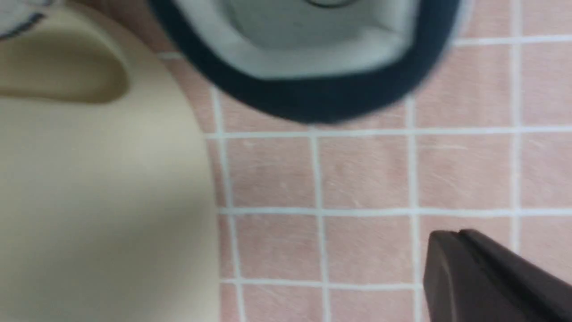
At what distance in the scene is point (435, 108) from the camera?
208 millimetres

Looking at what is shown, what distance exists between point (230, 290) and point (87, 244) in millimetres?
83

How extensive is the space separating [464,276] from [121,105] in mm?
175

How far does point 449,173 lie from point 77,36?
20.0 cm

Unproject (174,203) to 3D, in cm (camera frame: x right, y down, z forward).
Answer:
(-6.0, 2.1, 21.7)

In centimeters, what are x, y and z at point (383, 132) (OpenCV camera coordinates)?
(5.1, -1.7, 21.3)

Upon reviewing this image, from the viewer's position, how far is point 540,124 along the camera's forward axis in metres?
0.204

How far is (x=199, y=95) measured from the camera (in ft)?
0.716

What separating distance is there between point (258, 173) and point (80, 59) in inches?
4.17

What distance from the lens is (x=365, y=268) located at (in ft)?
0.741

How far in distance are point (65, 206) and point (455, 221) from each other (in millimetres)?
208

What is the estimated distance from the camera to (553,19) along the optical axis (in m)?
0.197

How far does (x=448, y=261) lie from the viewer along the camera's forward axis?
0.336ft

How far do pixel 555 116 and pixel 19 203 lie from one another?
28.0 centimetres

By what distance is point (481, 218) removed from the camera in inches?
8.44

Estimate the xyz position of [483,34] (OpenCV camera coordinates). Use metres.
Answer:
(0.097, -0.064, 0.201)

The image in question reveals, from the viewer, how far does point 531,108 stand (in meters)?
0.204

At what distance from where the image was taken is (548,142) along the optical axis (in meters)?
0.205
